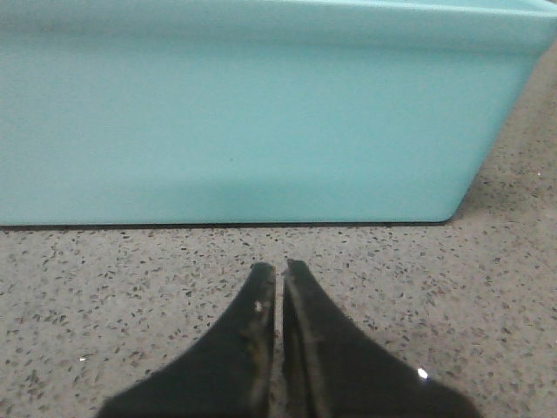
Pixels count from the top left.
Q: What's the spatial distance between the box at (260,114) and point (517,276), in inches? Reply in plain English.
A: The estimated distance from point (517,276) to the box at (260,114) is 6 inches.
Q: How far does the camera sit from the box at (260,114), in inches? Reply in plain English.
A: Along the camera's viewing axis, the box at (260,114) is 6 inches out.
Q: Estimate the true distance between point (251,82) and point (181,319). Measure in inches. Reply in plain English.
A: A straight line from point (251,82) to point (181,319) would be 4 inches long.
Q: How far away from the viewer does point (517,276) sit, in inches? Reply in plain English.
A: Along the camera's viewing axis, point (517,276) is 8 inches out.
